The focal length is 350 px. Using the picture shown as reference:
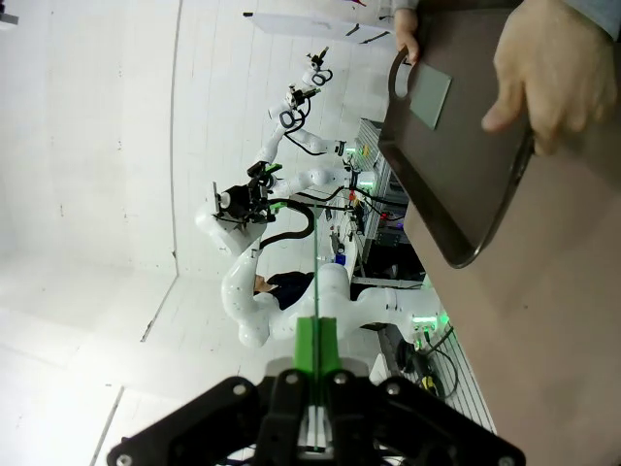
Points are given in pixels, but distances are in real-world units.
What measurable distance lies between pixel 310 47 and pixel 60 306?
3.52 meters

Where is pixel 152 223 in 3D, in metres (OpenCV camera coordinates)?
(-1.652, -0.188, 3.412)

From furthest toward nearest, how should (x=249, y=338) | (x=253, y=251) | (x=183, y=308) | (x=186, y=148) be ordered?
(x=183, y=308) > (x=186, y=148) > (x=249, y=338) > (x=253, y=251)

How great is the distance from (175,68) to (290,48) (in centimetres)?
102.5

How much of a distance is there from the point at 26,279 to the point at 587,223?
464.0 centimetres

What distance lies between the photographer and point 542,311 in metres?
0.42

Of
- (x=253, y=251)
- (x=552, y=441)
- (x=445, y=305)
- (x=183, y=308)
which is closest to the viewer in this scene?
(x=552, y=441)

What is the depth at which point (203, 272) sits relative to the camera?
373.7cm

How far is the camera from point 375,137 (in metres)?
2.08

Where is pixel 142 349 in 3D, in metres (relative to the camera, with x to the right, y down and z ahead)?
(-1.538, 0.986, 2.838)

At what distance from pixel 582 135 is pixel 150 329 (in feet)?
11.32

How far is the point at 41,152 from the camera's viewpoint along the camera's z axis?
2898 mm

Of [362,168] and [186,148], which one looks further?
[186,148]

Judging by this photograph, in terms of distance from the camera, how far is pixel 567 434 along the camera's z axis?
0.30 m

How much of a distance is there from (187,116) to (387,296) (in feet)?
8.58

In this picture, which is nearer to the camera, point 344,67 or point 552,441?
point 552,441

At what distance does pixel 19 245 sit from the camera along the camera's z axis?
3.46m

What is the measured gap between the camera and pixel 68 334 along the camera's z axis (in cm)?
271.6

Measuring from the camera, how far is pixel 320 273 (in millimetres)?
1064

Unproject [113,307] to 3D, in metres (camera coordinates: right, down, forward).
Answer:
(-2.032, 0.678, 3.158)

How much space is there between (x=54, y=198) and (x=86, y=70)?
1.52 meters

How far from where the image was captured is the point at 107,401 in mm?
2290

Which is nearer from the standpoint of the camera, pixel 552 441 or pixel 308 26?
pixel 552 441
